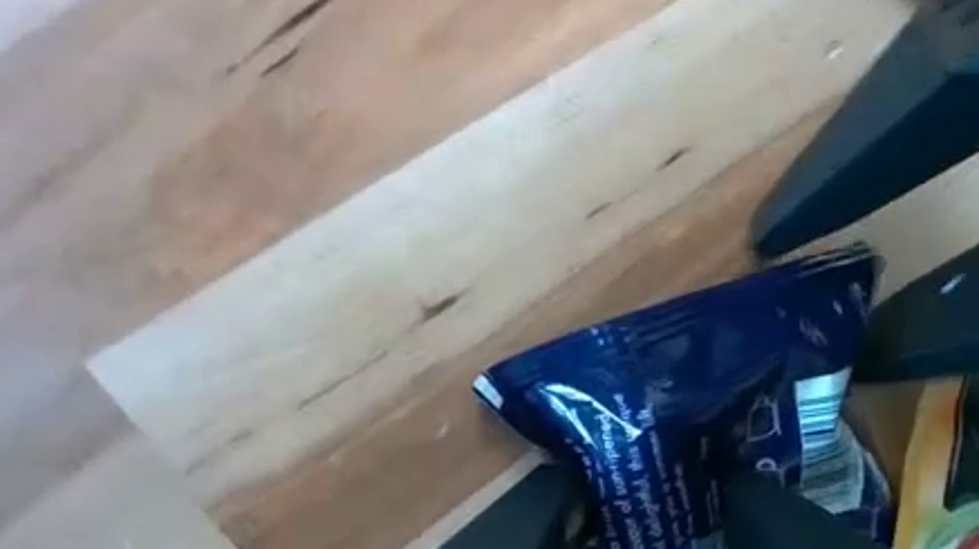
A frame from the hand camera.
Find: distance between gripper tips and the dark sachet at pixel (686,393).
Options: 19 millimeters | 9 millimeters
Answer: 19 millimeters
